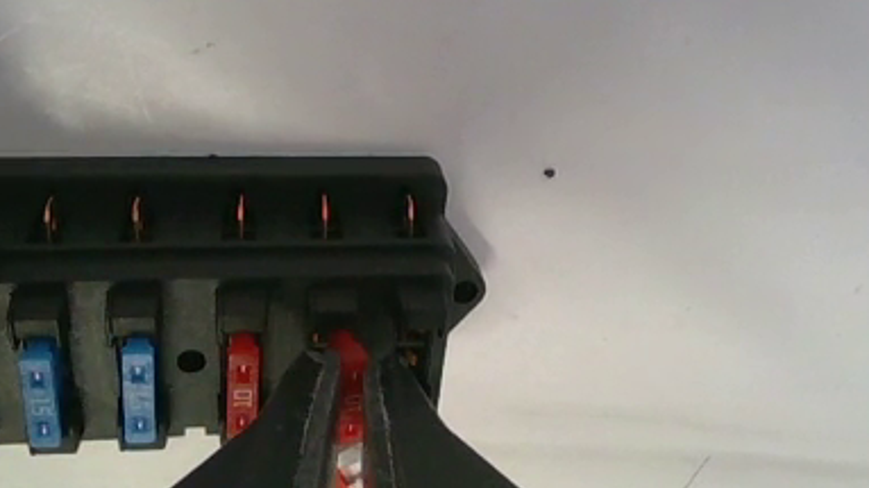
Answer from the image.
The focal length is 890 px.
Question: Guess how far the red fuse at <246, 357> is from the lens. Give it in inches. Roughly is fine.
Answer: Estimated at 6 inches.

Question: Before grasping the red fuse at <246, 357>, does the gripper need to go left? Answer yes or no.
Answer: Yes

